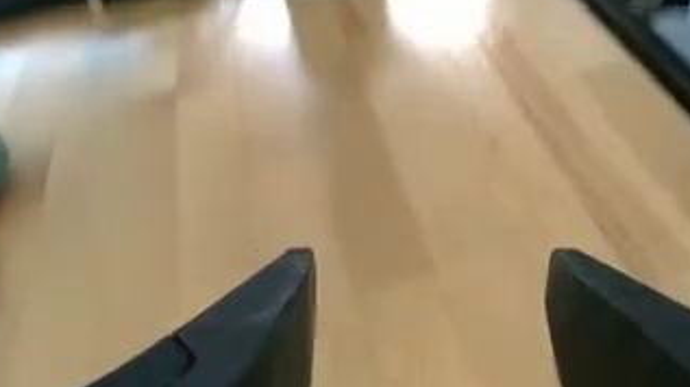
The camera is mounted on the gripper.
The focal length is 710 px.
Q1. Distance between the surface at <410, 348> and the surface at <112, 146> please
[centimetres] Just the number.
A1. 29

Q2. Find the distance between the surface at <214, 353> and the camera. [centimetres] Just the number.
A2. 7

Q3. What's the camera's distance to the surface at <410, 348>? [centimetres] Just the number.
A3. 35

